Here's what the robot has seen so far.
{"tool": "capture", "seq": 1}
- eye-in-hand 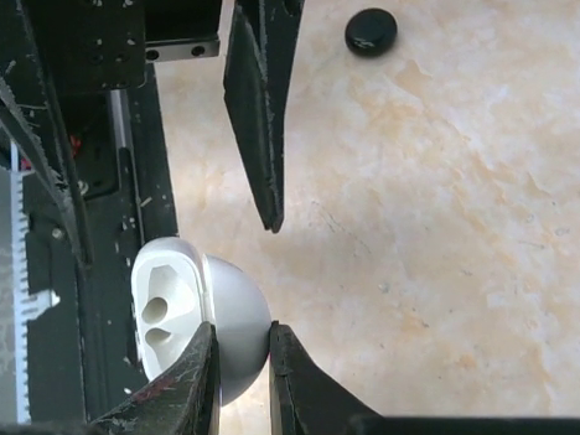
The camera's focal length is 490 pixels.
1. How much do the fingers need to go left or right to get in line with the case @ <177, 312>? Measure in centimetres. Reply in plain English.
Measured sideways from the fingers, the position of the case @ <177, 312> is 2 cm left.
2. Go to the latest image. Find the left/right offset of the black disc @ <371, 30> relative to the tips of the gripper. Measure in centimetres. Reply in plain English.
Lining my fingers up with the black disc @ <371, 30> takes a sideways move of 11 cm right.
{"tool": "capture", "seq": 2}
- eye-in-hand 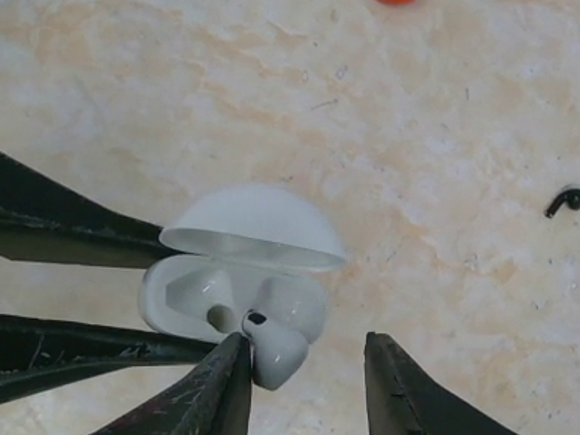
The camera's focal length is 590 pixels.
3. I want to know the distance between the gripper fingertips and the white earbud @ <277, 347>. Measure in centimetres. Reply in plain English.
The Euclidean distance from the gripper fingertips to the white earbud @ <277, 347> is 1 cm.
